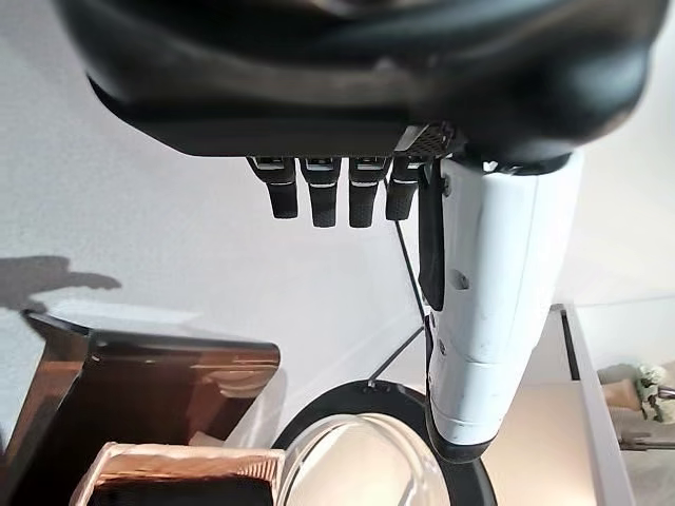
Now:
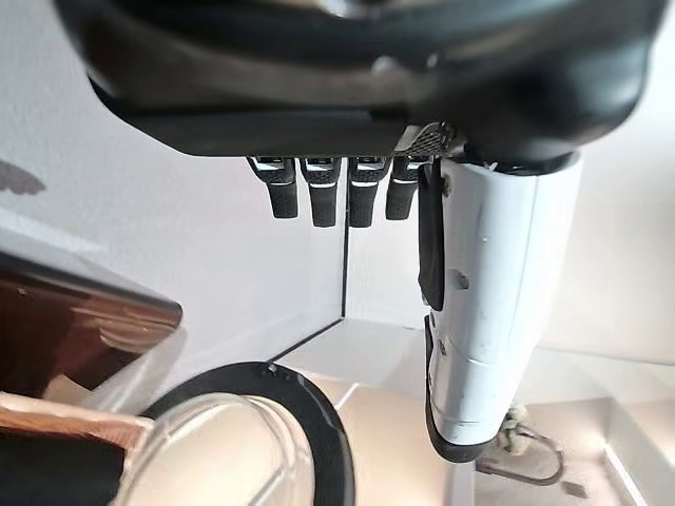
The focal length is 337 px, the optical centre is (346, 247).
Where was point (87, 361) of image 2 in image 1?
[213, 414]
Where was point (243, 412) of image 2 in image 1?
[359, 430]
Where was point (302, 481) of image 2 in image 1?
[435, 491]
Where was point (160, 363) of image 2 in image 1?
[272, 404]
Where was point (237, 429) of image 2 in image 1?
[358, 447]
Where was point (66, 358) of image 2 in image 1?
[197, 416]
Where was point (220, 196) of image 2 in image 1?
[281, 239]
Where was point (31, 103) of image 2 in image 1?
[114, 210]
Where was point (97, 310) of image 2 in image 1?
[211, 363]
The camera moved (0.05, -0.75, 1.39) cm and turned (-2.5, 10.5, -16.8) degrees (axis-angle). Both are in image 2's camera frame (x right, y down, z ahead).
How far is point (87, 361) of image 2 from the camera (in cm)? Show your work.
In image 1: (213, 414)
Lens distortion: small
Without the rotation = (213, 414) rotated by (2.5, -10.5, 16.8) degrees = (93, 355)
Parallax in x = 93 - 87 = 6 px, too small to triangulate
Depth by eye ≈ 44.8 cm
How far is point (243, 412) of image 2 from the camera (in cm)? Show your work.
In image 1: (359, 430)
Lens distortion: small
Without the rotation = (359, 430) rotated by (2.5, -10.5, 16.8) degrees = (246, 403)
Parallax in y = 403 - 412 = -9 px, too small to triangulate
Depth by eye ≈ 48.5 cm
